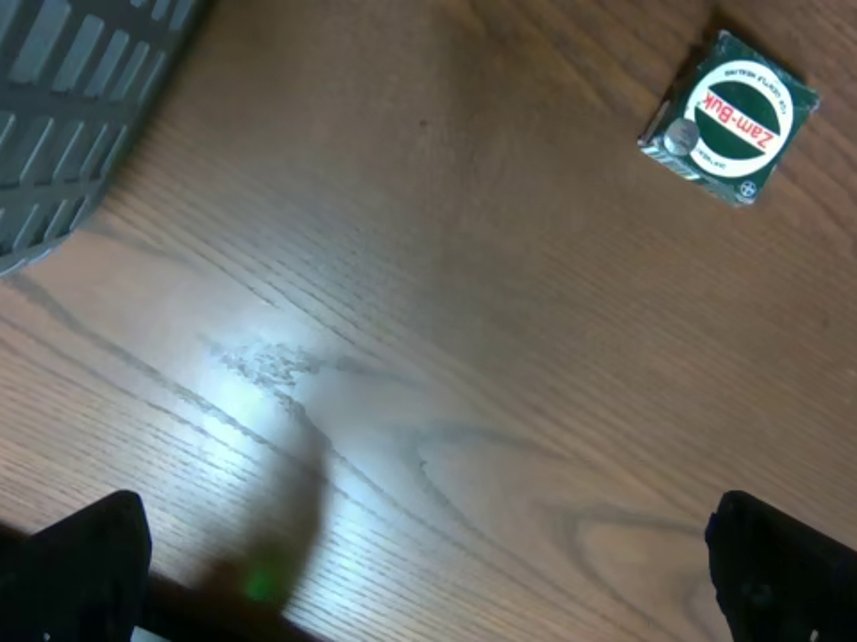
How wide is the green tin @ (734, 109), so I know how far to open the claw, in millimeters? 66 millimeters.
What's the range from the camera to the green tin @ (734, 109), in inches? 11 inches.
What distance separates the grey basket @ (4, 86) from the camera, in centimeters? 16 centimeters.
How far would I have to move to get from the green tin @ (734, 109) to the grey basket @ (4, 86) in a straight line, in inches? 12 inches.
